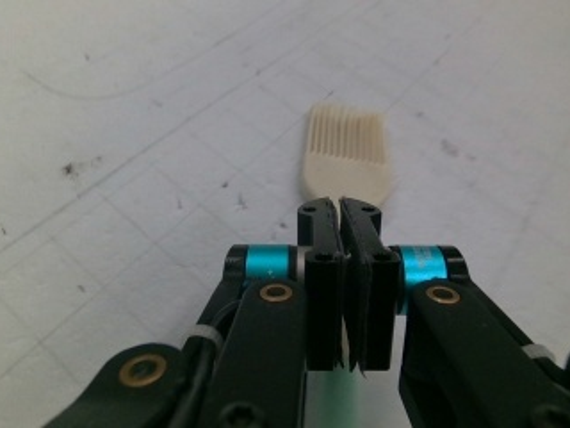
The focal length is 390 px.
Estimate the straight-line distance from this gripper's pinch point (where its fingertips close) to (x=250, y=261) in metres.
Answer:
0.043

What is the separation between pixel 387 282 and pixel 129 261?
0.274 feet

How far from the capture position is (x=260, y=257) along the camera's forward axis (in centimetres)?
7.5

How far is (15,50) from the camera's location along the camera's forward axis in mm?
160

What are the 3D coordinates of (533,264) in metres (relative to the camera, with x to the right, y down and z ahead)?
(0.091, 0.019, 0.137)

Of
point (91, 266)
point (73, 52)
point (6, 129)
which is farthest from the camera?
point (73, 52)

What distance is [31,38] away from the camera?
0.164 m

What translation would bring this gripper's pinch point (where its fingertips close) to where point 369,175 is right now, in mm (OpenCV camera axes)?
(19, -22, 35)

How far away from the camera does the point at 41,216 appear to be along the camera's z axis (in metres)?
0.124

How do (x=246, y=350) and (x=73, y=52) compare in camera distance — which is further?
(x=73, y=52)

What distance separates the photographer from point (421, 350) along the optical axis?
0.061 m

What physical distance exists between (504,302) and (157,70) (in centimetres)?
16.1

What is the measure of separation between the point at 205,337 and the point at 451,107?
0.160 metres

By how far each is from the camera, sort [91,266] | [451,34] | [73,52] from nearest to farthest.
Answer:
1. [91,266]
2. [73,52]
3. [451,34]

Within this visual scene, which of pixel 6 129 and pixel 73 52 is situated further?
pixel 73 52

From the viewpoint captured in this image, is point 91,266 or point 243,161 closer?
point 91,266

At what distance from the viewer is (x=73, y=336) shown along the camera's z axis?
4.22 inches

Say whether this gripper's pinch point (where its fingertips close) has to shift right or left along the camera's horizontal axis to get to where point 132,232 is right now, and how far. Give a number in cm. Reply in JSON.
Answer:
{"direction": "left", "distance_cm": 6.2}

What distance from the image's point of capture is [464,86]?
18.5 cm

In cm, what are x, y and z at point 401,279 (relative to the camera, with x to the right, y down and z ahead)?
(2.2, 1.2, 7.2)

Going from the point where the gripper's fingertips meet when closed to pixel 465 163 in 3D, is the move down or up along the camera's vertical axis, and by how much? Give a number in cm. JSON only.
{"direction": "up", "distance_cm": 2.9}

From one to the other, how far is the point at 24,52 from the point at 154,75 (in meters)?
0.053

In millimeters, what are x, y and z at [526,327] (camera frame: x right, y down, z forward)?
(80, 37, 124)

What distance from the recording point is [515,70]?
19.8 cm

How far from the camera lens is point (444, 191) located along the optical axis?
149 mm

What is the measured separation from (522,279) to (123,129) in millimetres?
155

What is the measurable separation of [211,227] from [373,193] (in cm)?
6.1
